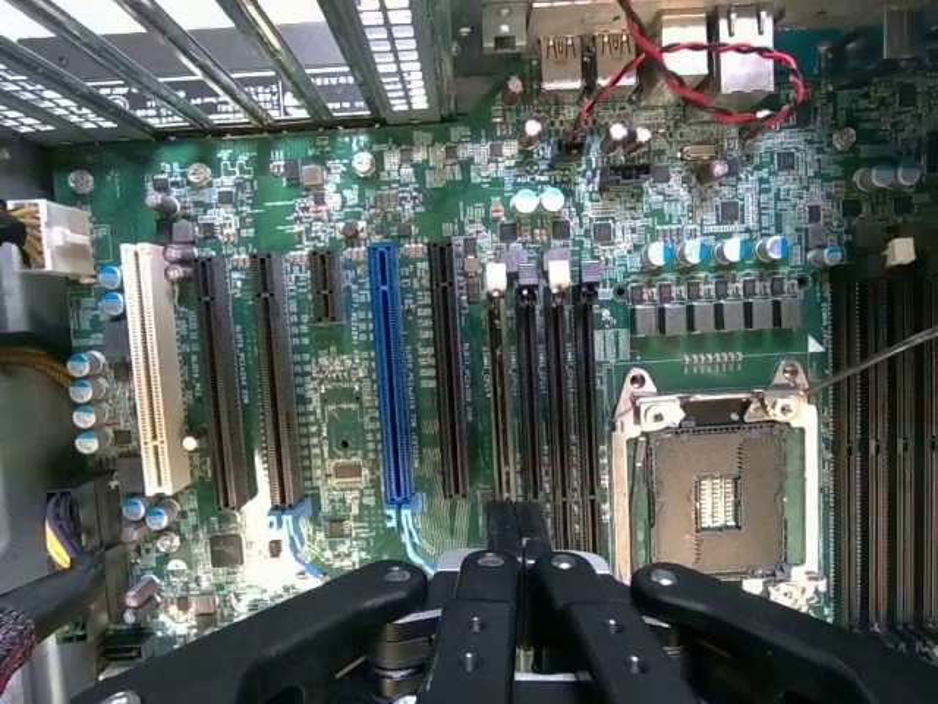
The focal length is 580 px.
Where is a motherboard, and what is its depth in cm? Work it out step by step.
Pixel: (367, 333)
Edges: (103, 368), (831, 335)
Apparent size = sqrt((831 - 103)**2 + (368 - 335)**2) = 729 px
Real size ~ 26.6 cm
Depth = focal length * real size / apparent size = 580 * 26.6 / 729 = 21.2 cm
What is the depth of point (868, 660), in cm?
7.8
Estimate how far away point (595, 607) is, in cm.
9.2
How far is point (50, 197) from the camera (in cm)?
20.4
